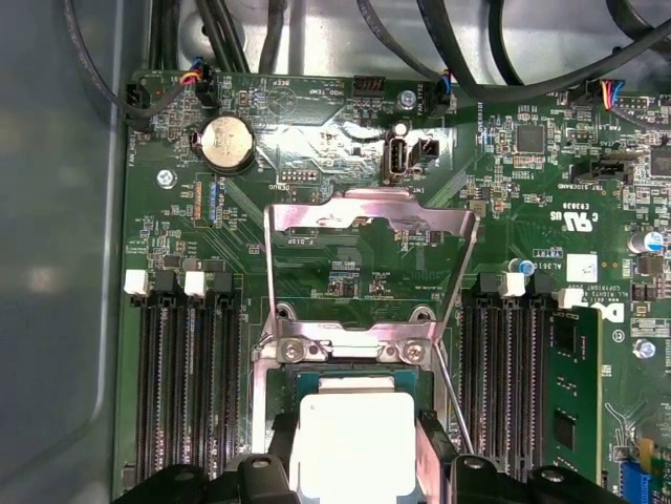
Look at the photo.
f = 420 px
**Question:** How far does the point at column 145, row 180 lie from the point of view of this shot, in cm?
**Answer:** It's about 16.2 cm away.

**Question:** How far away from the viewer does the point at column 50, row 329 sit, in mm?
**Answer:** 122 mm from the camera.

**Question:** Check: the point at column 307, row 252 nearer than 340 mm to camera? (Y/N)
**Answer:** Y

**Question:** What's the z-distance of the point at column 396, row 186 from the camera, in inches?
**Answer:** Roughly 6.6 in from the viewpoint.

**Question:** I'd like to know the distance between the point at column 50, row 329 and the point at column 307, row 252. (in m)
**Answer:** I'd say 0.088 m.

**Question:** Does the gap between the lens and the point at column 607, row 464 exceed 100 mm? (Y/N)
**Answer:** Y

